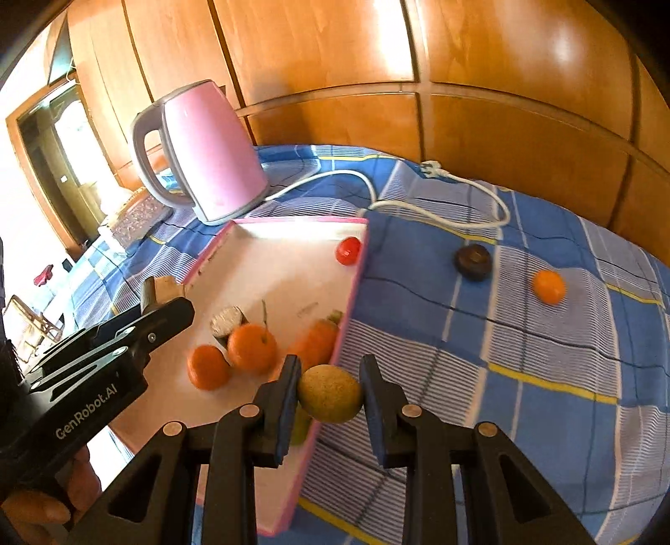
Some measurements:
For the spot at pixel (238,445) versus the pink-rimmed white tray at (292,268), the deeper object is the pink-rimmed white tray at (292,268).
For the dark round fruit at (473,261) versus the yellow-green round fruit at (331,398), the deeper object is the dark round fruit.
For the pink electric kettle at (201,155) versus the red tomato at (349,250), the deeper object is the pink electric kettle.
For the carrot at (316,340) versus the spot at pixel (380,157), the deeper object is the spot at pixel (380,157).
For the small orange at (548,286) versus the spot at pixel (336,395), the deeper object is the small orange at (548,286).
For the spot at pixel (136,372) versus the spot at pixel (366,433), the deeper object is the spot at pixel (366,433).
